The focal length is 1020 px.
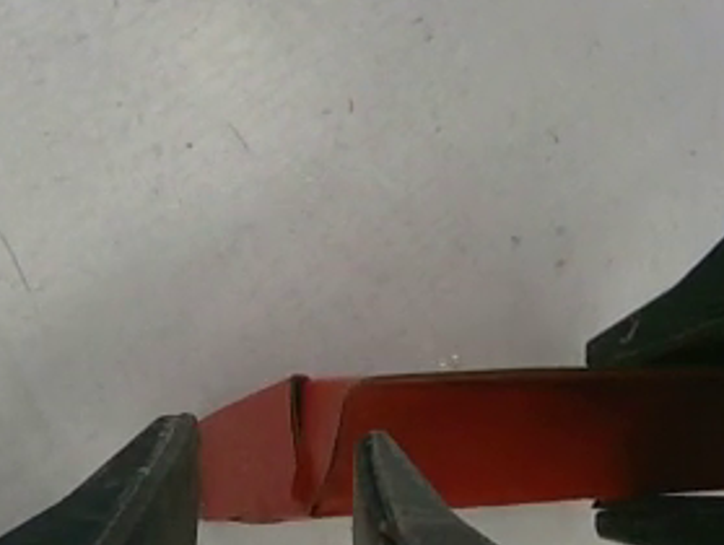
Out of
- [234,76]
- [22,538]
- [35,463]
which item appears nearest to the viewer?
[22,538]

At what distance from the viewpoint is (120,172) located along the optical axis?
0.252 metres

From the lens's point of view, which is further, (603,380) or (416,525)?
(603,380)

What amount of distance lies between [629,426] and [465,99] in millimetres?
132

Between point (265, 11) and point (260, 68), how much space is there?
0.054ft

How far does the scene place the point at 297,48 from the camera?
0.930ft

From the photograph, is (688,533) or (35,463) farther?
(35,463)

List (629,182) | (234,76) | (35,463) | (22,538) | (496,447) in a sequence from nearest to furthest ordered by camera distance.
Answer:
(22,538) → (496,447) → (35,463) → (234,76) → (629,182)

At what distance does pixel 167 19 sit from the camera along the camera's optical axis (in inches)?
10.47

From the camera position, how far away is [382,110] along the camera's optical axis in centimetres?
29.3

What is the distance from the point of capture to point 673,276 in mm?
337

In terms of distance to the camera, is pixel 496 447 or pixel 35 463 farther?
pixel 35 463

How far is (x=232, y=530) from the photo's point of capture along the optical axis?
249mm

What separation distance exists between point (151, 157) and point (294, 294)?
5.1cm

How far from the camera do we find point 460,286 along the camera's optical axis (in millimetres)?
296

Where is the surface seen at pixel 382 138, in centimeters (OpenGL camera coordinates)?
(0.6, 3.7, -29.2)

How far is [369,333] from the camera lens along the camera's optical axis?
0.278m

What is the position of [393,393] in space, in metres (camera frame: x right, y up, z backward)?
(0.006, -0.023, -0.191)

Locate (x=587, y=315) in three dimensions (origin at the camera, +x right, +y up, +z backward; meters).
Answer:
(0.069, -0.013, -0.317)

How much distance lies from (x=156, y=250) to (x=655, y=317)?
0.390 ft

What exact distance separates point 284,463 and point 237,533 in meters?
0.066

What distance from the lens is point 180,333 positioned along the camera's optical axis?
252 mm

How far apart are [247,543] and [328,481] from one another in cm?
7.4
